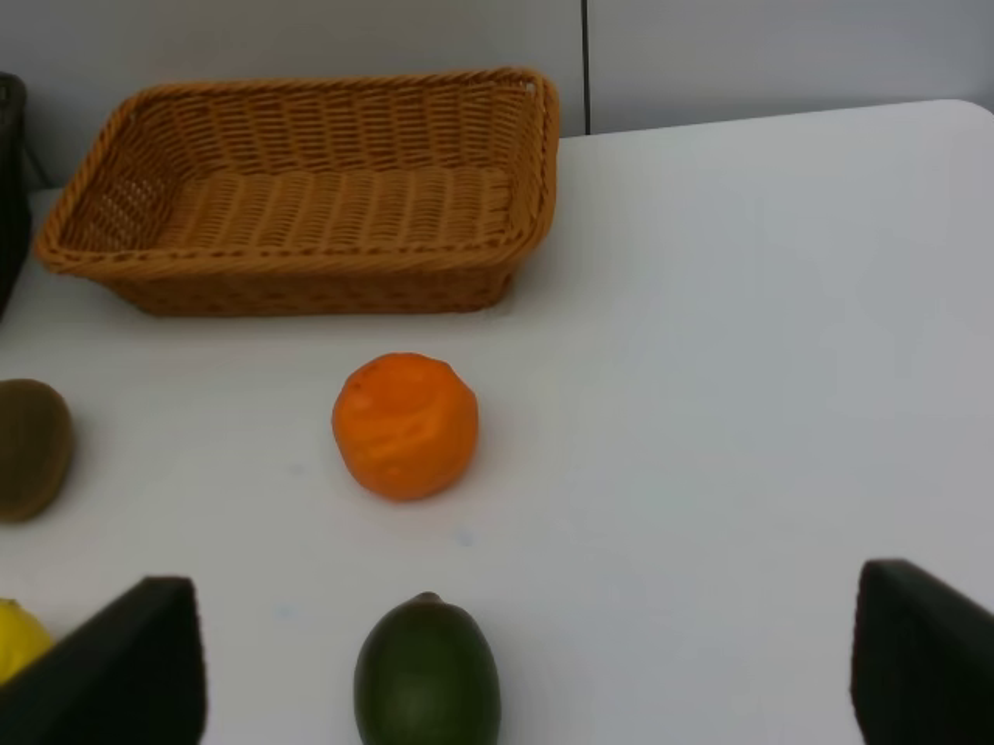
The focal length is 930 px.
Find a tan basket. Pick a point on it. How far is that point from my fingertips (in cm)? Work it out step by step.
Where the fingertips would meet: pixel (530, 618), depth ≈ 12.0 cm
Tan basket: pixel (295, 287), depth ≈ 53.4 cm
Forward = object depth − fingertip depth = 53.4 − 12.0 = 41.4 cm
Right of the fingertips ≈ -11.8 cm
Down from the fingertips ≈ -8.3 cm
Distance = √(forward² + right² + down²) = √(41.4² + (-11.8)² + (-8.3)²) = 43.8 cm
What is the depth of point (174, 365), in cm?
54.8
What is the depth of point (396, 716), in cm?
33.6
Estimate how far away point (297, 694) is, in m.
0.401
